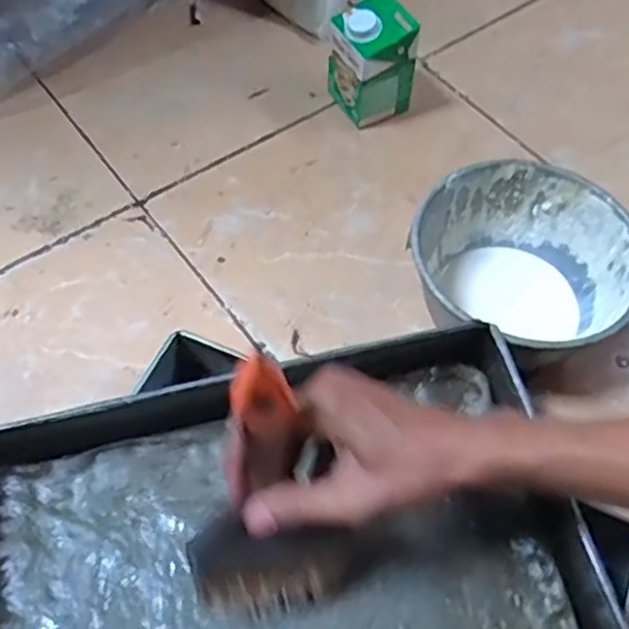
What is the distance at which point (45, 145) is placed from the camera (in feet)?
2.61

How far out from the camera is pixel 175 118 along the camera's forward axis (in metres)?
0.82

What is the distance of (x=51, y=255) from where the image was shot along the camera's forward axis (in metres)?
0.71

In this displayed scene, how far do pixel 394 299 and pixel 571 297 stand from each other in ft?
0.57

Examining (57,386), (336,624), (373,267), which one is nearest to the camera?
(336,624)

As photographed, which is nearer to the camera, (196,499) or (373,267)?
(196,499)

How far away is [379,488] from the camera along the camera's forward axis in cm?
35.9

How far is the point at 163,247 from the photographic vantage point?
2.329ft

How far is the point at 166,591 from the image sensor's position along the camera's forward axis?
0.47m

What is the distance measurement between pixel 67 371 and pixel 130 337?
2.47 inches

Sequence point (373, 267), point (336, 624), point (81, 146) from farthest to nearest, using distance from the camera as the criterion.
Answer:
point (81, 146) → point (373, 267) → point (336, 624)

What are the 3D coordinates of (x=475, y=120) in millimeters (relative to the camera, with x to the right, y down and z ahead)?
(192, -231, 812)

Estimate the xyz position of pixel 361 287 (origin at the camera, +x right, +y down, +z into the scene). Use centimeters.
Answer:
(4.8, -2.7, 68.4)

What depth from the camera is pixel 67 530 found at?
488 millimetres

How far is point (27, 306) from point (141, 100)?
30.8cm

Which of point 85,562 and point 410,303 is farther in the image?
point 410,303

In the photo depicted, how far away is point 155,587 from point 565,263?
46.8 cm

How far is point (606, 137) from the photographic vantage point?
782mm

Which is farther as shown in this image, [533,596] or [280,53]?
[280,53]

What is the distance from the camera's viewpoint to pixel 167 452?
0.52 meters

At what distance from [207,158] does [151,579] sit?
48.1cm

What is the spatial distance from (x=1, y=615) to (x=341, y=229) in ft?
1.52

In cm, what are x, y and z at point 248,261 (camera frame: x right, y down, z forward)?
(-6.6, -5.4, 69.9)
